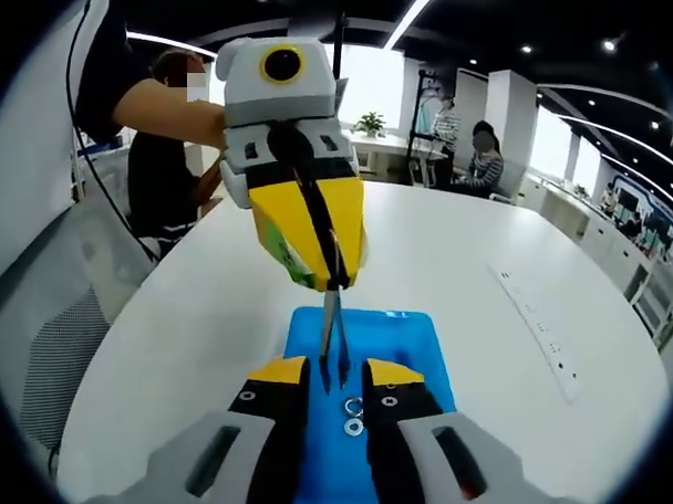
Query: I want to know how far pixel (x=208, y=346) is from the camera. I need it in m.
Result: about 0.204 m
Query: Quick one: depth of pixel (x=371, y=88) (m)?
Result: about 3.365 m
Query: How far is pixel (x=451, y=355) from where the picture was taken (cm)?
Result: about 21.2 cm
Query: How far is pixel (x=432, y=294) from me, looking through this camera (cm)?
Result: about 29.7 cm
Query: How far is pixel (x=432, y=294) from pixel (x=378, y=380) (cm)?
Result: about 24.0 cm
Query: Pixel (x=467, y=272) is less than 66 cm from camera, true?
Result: yes
